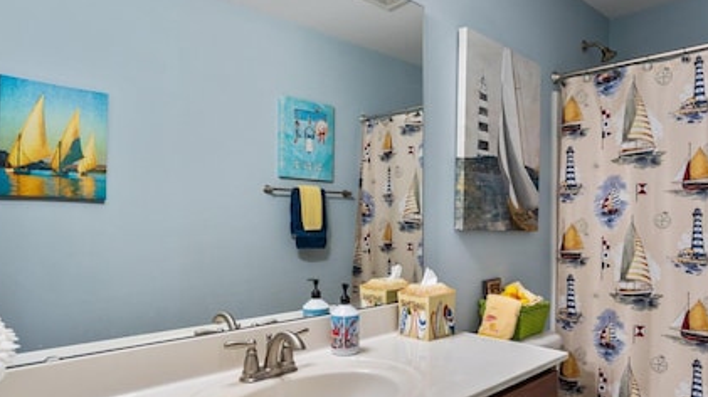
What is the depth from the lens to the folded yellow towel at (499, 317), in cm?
176.5
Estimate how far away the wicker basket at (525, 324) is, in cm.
184.2
